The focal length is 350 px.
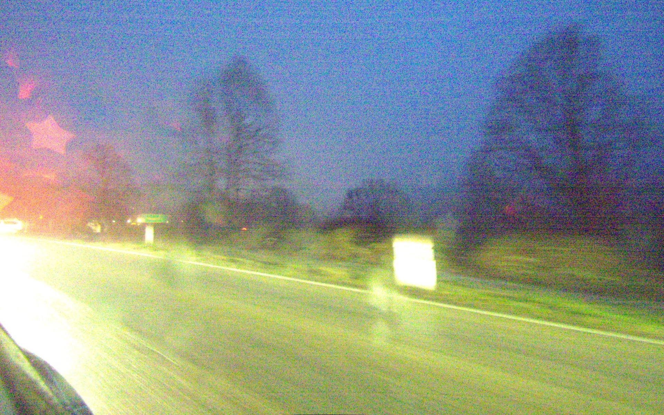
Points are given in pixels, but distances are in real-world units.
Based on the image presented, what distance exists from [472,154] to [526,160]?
9.75 metres

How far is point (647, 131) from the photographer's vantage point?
32841 millimetres

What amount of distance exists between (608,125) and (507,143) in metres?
7.98

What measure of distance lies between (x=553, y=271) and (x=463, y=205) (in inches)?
1149

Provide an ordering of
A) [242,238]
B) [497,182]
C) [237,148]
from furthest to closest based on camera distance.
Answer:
[497,182] > [237,148] > [242,238]

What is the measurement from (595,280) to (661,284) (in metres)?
1.09

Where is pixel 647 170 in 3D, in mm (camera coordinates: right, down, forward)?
(31473, -3437, 33851)

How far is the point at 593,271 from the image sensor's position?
8.00 metres

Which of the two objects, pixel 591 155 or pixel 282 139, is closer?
pixel 282 139

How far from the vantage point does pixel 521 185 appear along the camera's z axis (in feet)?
116

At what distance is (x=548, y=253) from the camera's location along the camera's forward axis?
29.6ft

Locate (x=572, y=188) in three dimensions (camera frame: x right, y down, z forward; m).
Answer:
(22.89, -1.60, 32.21)

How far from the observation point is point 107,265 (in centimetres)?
1003

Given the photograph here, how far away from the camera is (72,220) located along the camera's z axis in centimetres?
5990

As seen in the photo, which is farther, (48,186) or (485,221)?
(48,186)

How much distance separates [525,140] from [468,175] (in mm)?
5865

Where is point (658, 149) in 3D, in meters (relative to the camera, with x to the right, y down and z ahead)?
(31.15, -5.15, 32.40)

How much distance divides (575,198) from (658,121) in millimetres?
12519

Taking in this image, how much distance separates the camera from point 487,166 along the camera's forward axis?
37.5m

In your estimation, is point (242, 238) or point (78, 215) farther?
point (78, 215)

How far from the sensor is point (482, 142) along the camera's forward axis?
34246 mm

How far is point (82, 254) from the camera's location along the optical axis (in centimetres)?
1285

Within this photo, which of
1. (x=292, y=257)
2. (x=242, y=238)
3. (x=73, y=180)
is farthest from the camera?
(x=73, y=180)
